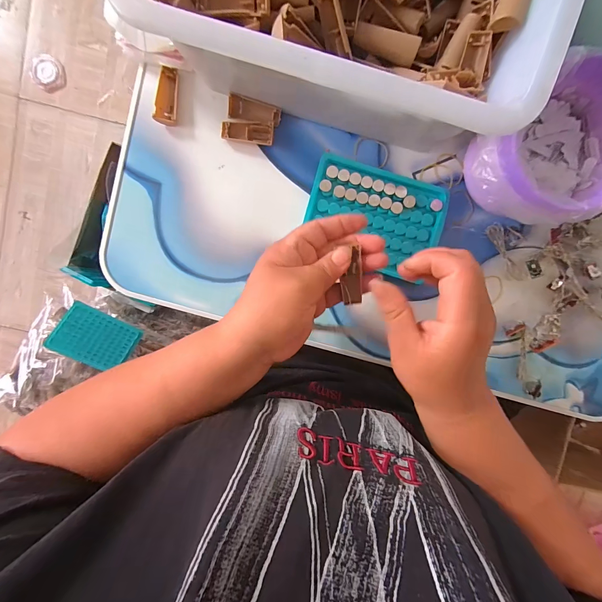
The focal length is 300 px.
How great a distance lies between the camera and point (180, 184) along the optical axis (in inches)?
11.90

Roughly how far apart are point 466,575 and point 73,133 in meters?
1.130

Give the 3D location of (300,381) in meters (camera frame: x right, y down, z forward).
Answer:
(-0.001, 0.077, 0.290)

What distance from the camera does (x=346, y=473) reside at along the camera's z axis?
193mm

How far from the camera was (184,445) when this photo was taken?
7.80 inches

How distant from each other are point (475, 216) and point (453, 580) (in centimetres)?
29.2

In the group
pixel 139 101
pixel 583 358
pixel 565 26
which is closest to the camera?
pixel 565 26

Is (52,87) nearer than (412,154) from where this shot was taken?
No

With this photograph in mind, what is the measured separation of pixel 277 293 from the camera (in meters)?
0.209

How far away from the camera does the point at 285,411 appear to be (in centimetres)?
23.0

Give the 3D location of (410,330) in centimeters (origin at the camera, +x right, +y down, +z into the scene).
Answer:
(7.7, 2.0, 21.1)

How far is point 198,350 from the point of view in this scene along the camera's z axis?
0.716ft

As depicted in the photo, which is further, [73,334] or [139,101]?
[73,334]

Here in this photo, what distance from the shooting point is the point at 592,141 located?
0.250m

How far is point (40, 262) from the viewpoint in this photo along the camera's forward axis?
2.750ft

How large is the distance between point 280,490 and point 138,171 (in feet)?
1.007

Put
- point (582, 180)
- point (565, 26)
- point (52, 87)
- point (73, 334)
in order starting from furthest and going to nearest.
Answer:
point (52, 87), point (73, 334), point (582, 180), point (565, 26)

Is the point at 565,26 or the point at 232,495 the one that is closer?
the point at 232,495

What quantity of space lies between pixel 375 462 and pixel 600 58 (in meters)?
0.329

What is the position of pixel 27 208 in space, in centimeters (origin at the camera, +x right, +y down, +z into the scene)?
(-70.9, -24.0, 78.3)

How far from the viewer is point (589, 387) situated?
0.331 metres

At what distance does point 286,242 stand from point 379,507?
0.182 metres

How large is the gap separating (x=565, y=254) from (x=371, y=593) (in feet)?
1.088
